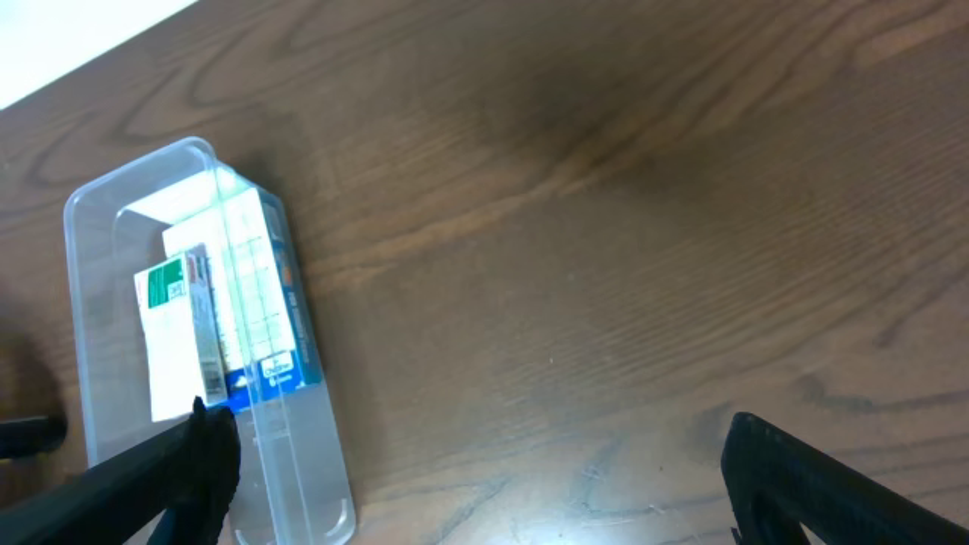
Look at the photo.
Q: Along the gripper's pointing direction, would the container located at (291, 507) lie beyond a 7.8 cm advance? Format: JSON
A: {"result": true}
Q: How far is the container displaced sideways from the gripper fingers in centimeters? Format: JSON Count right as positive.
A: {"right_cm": -12.9}
